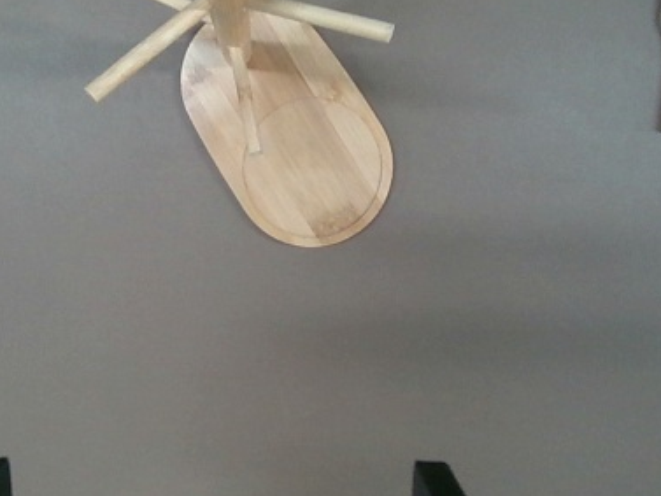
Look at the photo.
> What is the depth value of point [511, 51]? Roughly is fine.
60 centimeters or so.
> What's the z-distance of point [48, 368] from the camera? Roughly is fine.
Close to 59 centimeters.
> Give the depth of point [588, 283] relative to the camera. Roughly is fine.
That's 64 centimeters.
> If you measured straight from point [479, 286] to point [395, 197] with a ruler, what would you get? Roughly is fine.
They're about 11 centimeters apart.
